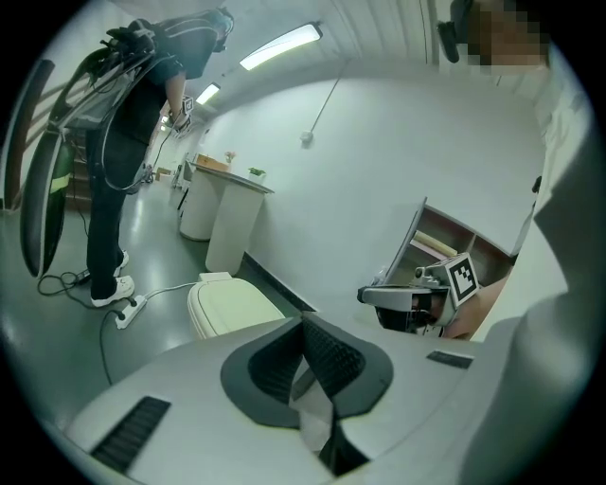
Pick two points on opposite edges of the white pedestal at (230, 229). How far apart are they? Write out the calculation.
Actual size ≈ 28.3 cm
Opposite edges: (214, 224), (249, 236)
Size in the image = √((249 - 214)² + (236 - 224)²) = 37 px
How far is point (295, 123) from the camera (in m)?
1.238
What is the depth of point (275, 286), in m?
1.252
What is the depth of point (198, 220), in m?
1.290
